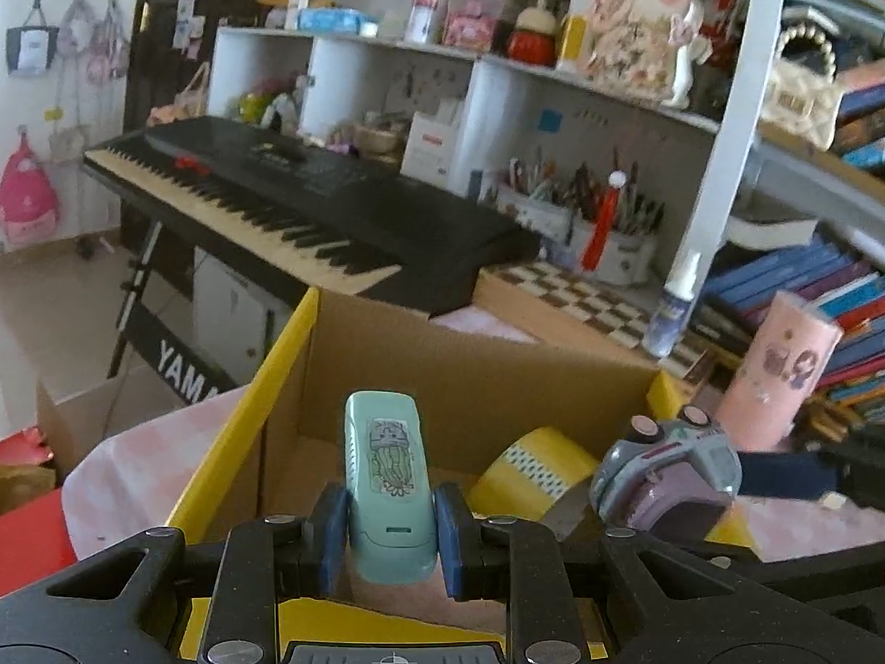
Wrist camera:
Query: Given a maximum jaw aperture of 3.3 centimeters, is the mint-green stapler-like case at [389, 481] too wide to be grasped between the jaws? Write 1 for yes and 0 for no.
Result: 0
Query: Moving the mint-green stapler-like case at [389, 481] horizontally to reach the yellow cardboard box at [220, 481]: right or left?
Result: left
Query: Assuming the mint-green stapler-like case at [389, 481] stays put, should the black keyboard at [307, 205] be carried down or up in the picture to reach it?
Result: down
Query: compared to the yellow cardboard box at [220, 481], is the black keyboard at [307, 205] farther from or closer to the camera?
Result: farther
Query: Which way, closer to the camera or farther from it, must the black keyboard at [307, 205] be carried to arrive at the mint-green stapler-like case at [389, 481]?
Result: closer
